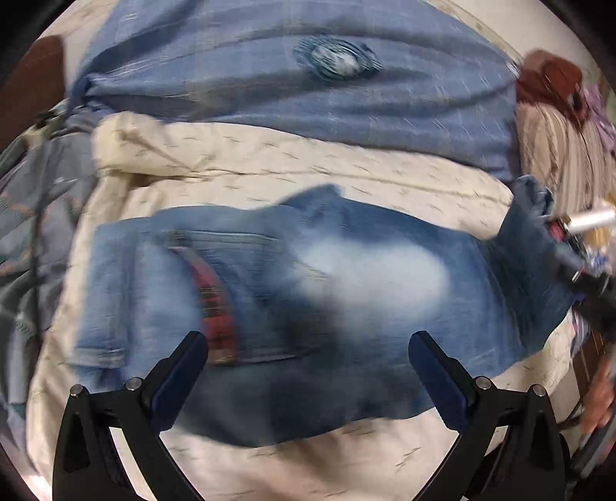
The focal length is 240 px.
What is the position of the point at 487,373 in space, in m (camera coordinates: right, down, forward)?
(0.185, 0.112, 0.171)

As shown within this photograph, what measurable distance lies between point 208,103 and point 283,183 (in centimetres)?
19.6

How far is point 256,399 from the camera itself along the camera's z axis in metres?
0.12

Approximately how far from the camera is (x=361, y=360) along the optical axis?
0.17m

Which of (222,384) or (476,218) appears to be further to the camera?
(476,218)

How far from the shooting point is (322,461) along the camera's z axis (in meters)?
0.13

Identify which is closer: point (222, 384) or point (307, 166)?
point (222, 384)

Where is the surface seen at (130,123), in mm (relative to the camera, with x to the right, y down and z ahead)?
(-244, -196, 213)

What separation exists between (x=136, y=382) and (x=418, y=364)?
0.12 m

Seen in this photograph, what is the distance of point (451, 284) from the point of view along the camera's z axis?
220mm

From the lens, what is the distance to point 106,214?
0.20 meters

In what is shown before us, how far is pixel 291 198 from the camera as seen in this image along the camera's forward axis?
26.7 centimetres

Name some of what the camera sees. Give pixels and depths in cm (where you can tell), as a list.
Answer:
- round logo [334, 61]
- striped pillow [566, 154]
- cream leaf-print blanket [270, 174]: 32.9 cm

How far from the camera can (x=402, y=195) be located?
32.8cm

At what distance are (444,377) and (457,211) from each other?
1.137 feet

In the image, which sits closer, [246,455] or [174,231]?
[246,455]

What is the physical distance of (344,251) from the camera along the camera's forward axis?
0.23 metres

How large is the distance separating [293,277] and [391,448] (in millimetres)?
169
